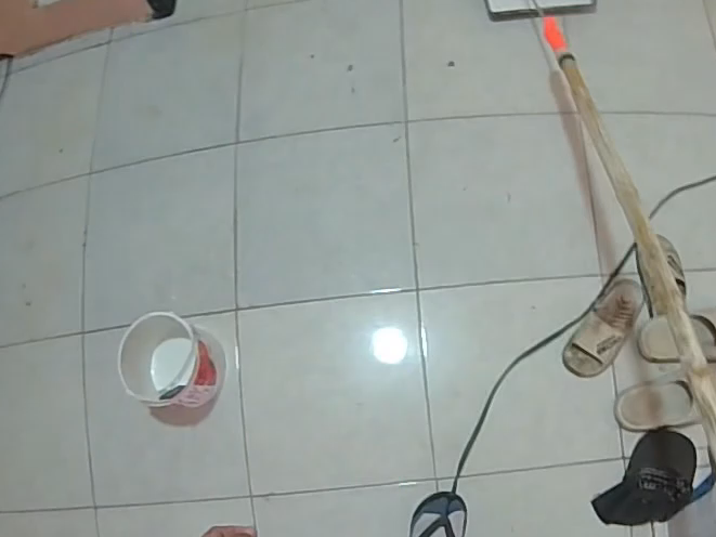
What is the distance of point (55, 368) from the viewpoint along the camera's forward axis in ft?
4.837

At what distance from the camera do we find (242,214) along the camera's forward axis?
1.518 m

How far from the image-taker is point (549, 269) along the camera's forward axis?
1.393 metres

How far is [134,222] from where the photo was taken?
1540 millimetres

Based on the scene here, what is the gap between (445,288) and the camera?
4.665ft

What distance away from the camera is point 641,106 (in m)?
1.467

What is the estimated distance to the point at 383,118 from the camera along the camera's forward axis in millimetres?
1538

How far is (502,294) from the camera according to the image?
4.604ft

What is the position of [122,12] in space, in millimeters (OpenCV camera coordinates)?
(-671, -709, 1668)

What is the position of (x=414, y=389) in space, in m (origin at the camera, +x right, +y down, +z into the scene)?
(0.118, 0.251, 1.377)

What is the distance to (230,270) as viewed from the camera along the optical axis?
1482mm

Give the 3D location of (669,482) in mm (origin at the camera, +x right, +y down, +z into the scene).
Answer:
(636, 434, 1218)
